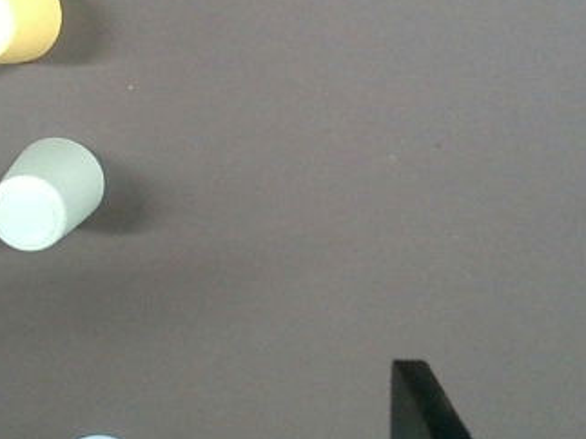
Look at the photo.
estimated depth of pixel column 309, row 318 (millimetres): 619
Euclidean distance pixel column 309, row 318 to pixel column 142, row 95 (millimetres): 237
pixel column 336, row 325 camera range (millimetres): 623
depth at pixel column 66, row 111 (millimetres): 543
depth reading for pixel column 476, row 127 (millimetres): 572
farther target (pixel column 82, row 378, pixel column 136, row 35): pixel column 82, row 378
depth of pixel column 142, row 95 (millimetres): 543
